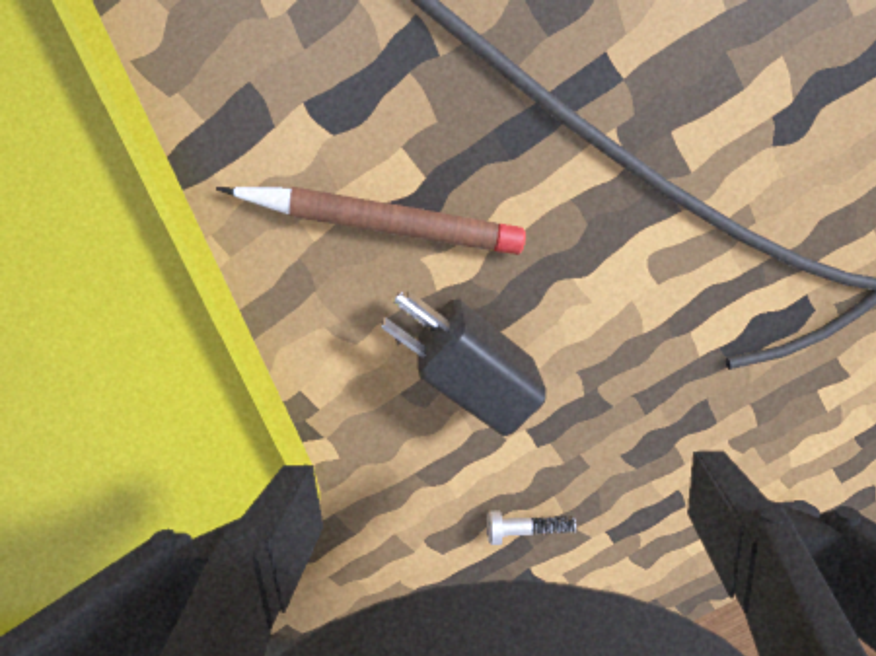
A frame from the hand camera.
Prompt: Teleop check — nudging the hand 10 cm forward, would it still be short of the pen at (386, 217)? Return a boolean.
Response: False

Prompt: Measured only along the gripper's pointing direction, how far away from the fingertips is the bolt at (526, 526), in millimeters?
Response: About 92 mm.

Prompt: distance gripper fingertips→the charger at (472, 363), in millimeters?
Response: The fingertips are 56 mm from the charger at (472, 363).

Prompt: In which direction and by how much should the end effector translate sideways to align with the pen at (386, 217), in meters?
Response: About 0.038 m left.

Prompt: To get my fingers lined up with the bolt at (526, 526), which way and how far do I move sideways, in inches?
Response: 0.5 in right.

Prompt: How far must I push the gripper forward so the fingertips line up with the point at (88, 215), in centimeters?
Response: 6.3 cm or so.

